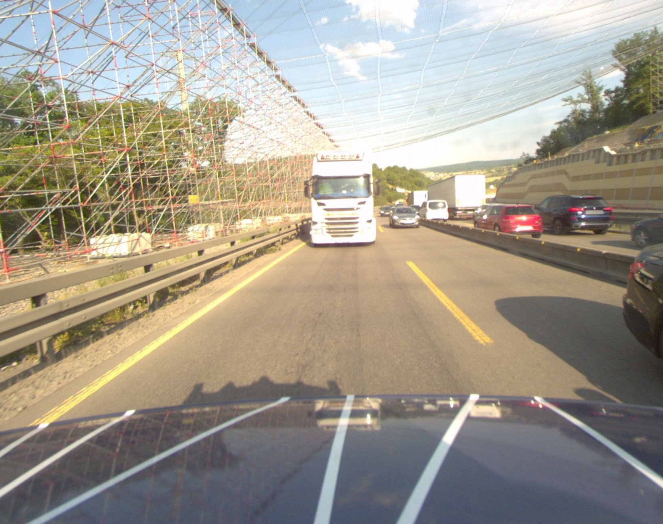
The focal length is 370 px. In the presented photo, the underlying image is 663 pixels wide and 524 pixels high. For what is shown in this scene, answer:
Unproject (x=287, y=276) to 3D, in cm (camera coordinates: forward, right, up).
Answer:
(923, -106, -32)

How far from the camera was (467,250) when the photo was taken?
1227 cm

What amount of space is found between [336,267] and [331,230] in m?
3.44

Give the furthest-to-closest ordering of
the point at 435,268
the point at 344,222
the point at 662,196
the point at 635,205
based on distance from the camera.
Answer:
the point at 635,205
the point at 662,196
the point at 344,222
the point at 435,268

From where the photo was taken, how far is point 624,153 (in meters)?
72.6

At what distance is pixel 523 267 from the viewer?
8924 mm

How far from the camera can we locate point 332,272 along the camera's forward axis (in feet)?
31.1

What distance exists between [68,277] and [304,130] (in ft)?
133

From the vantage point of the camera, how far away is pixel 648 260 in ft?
10.1

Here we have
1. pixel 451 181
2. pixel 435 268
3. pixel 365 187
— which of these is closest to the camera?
pixel 435 268

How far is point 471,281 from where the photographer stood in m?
7.64

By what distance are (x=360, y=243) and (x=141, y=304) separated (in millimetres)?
11750

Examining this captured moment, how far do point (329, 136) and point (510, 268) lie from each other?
70.9 meters

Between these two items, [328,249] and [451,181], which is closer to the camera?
[328,249]

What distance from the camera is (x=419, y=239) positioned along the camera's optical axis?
16.7 m

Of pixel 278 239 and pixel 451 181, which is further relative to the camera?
pixel 451 181

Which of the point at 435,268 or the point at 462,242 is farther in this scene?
the point at 462,242

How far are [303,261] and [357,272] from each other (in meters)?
2.83

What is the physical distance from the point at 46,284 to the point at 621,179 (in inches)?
3747

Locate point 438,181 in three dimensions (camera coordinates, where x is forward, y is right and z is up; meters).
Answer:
(38.79, 11.80, 8.80)

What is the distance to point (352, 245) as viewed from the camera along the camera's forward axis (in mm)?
15399

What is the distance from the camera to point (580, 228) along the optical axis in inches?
564

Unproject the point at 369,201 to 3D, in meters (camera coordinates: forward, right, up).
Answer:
(14.31, 1.53, 2.41)
